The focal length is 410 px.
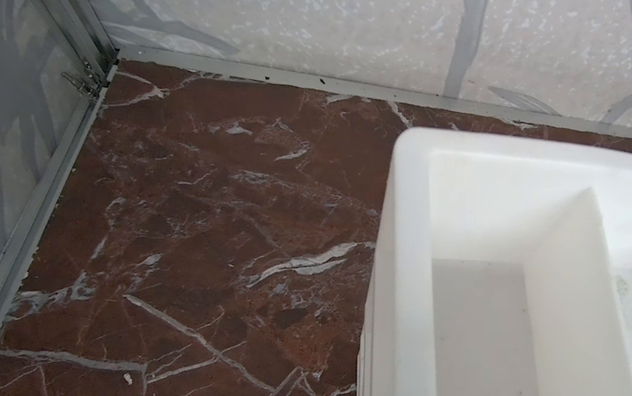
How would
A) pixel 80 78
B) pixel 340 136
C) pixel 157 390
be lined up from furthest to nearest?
pixel 80 78 → pixel 340 136 → pixel 157 390

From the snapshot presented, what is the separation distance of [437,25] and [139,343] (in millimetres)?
383

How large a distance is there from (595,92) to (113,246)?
51.8cm

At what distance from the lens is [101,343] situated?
1.183 ft

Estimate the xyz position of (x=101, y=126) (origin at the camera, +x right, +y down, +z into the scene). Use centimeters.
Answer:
(-19.0, -5.9, 46.2)

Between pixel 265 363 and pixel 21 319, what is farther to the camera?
pixel 21 319

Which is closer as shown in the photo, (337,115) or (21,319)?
(21,319)

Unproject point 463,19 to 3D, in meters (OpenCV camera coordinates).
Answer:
(0.152, -0.170, 0.416)

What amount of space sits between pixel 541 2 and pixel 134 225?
42.1 cm

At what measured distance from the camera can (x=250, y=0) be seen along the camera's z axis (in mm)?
460

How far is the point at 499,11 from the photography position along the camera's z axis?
1.312 feet

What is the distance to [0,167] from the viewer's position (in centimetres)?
45.5

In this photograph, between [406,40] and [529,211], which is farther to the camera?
[406,40]

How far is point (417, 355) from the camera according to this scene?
0.08 metres

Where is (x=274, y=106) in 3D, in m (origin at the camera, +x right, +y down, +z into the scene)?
(-0.036, -0.087, 0.469)

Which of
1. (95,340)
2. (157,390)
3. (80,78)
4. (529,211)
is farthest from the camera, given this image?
(80,78)

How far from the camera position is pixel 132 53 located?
1.701 feet

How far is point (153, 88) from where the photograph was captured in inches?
19.05

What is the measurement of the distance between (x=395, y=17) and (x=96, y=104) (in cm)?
30.1

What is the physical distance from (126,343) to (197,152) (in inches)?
6.74

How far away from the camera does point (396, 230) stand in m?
0.10

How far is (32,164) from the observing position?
0.49 m

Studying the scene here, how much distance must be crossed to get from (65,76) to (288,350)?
0.37m
